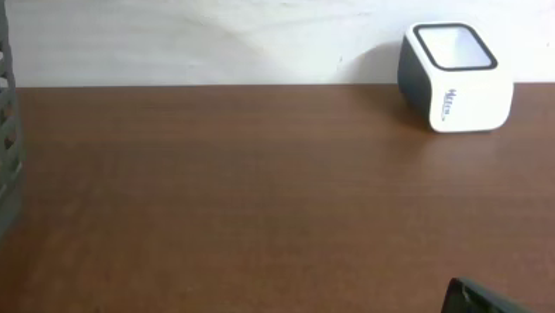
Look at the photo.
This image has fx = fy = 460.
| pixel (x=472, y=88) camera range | 51 centimetres |
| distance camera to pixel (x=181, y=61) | 61 centimetres |
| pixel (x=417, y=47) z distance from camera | 54 centimetres |
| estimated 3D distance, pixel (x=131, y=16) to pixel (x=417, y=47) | 35 centimetres |
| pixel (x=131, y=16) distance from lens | 57 centimetres |
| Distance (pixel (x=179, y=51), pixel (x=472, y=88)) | 36 centimetres |
